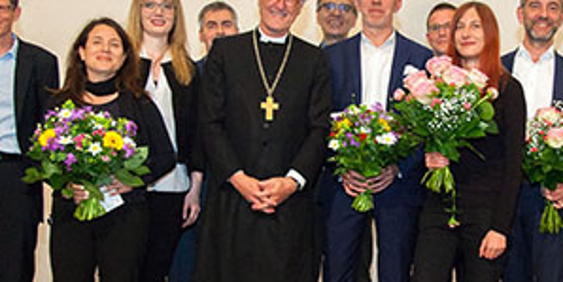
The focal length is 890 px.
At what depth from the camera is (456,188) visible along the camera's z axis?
3.59 m

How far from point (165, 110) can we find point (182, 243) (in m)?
0.91

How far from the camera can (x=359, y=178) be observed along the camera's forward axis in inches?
151

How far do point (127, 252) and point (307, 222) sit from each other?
75 centimetres

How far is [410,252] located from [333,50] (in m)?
1.06

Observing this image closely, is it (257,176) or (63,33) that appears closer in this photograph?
(257,176)

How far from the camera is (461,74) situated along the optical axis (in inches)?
135

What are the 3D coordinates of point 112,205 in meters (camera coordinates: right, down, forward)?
(-0.68, 0.26, 3.70)

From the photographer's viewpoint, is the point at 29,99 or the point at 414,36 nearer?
the point at 29,99

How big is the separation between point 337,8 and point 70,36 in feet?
8.29

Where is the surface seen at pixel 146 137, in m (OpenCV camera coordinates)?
(-0.57, -0.01, 3.86)

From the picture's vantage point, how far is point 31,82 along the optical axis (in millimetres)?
4397

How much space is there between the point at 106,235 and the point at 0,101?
40.6 inches

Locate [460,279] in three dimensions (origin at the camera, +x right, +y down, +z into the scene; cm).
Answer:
(75, 58, 365)

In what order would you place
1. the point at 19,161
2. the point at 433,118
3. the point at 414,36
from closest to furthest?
the point at 433,118 < the point at 19,161 < the point at 414,36

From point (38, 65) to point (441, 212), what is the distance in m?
2.10

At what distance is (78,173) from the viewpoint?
3.60m

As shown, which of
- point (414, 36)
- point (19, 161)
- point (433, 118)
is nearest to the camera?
point (433, 118)

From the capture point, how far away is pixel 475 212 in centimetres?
353

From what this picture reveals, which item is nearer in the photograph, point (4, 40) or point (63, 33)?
point (4, 40)

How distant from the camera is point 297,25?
21.4ft

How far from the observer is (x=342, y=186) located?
4026mm

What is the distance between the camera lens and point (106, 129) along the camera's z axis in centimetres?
359
